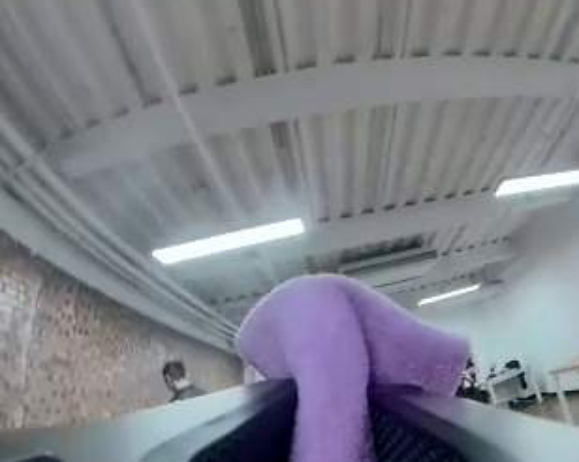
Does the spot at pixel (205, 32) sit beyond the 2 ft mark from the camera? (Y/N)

Y.

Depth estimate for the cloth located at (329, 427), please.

About 0.3 ft.

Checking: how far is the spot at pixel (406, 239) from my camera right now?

About 11.3 ft.

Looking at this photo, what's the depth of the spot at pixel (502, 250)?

About 12.2 ft.

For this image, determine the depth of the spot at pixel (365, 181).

About 8.3 ft.

